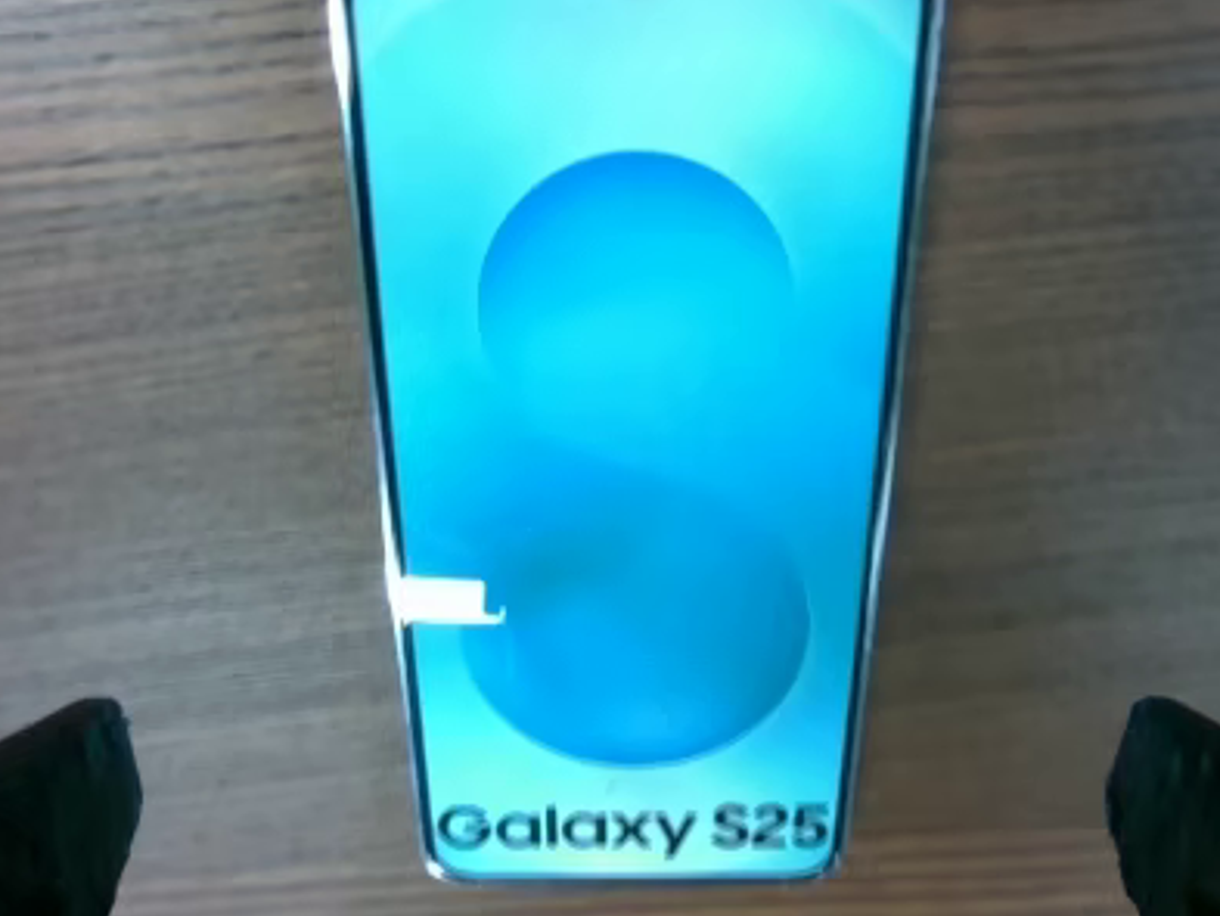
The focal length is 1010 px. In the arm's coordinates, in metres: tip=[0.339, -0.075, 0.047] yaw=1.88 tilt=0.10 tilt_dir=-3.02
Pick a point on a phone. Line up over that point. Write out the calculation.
Phone: at (631, 395)
Going straight down, the gripper lands at: (619, 492)
Gap right in the image: about 0.002 m
Gap up in the image: about 0.015 m
Image right, in the arm's axes = (cos(yaw), sin(yaw)) = (cos(1.88), sin(1.88)) = (-0.304, 0.953)
Image up, in the arm's axes = (-sin(yaw), cos(yaw)) = (-0.953, -0.304)
Move = gap right * image right + gap up * image up = 0.002 * (-0.304, 0.953) + 0.015 * (-0.953, -0.304) = (-0.015, -0.003) m
Goal = tip + move = (0.339, -0.075) + (-0.015, -0.003) = (0.324, -0.078) m
Length of the move = sqrt((-0.015)^2 + (-0.003)^2) = 0.015 m
Lined up to begin with (within 0.02 m)? 0.015 < 0.02, so yes
